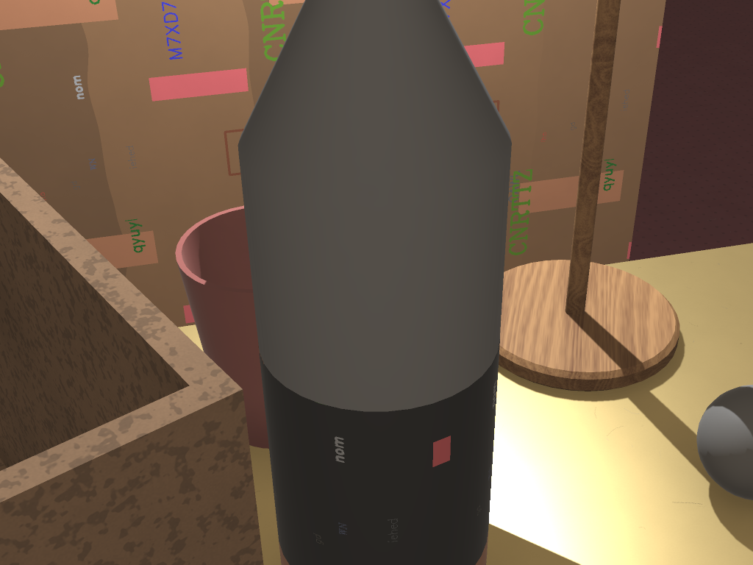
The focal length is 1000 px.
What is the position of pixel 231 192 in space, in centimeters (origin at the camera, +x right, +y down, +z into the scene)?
(-14.5, -9.0, 99.6)

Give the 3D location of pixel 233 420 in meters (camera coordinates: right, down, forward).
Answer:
(-0.034, 0.033, 0.240)

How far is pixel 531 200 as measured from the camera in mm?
1083

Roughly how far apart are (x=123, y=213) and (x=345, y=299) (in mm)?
721

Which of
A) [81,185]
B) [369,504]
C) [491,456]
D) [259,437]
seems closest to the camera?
[369,504]

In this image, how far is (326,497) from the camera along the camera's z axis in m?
0.356

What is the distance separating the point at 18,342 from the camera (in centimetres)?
38.5

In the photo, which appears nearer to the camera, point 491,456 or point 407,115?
point 407,115

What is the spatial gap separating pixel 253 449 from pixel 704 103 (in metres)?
2.292

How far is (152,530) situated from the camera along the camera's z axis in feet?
0.783

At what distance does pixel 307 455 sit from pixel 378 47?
0.146 metres

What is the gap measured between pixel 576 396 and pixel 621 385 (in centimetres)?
2.7

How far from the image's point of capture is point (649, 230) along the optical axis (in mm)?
2039

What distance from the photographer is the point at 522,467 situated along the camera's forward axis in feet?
1.722

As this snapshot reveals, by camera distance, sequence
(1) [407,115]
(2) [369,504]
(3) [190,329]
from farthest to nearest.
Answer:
(3) [190,329]
(2) [369,504]
(1) [407,115]

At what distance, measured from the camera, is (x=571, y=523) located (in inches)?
19.35

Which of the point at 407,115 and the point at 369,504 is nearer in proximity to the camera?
the point at 407,115

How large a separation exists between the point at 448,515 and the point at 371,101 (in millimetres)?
162

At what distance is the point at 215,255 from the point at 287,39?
0.250 meters

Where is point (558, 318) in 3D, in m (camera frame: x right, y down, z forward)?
(0.112, 0.022, 0.613)

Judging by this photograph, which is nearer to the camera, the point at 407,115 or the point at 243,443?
the point at 243,443

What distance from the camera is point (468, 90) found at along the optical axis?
0.297m

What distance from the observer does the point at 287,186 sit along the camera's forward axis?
0.960 feet
